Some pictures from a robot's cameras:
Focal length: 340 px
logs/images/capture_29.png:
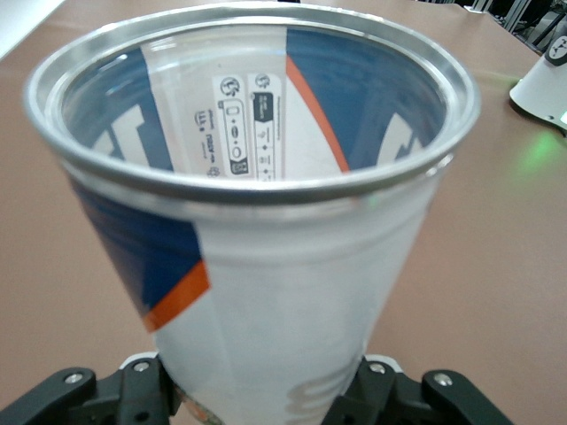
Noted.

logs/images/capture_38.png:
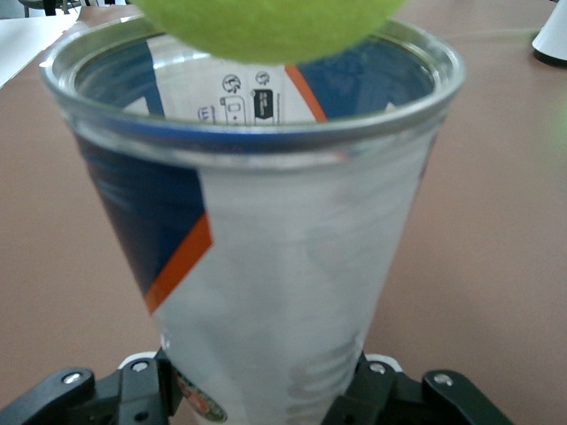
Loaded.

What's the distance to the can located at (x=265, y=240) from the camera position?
about 0.067 m
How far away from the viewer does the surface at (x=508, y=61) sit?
about 0.584 m
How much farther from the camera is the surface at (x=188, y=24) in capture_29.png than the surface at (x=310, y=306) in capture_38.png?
0.030 m
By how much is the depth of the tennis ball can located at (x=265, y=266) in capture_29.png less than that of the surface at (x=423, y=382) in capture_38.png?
0.039 m
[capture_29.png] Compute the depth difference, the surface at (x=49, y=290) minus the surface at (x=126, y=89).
about 0.196 m
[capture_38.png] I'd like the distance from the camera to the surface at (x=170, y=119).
about 0.118 m
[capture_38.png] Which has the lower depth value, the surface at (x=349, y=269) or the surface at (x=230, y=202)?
the surface at (x=230, y=202)
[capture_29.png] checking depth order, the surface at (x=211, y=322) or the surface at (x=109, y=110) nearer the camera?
the surface at (x=211, y=322)
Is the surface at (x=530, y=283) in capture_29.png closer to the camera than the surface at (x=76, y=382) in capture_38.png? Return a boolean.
false
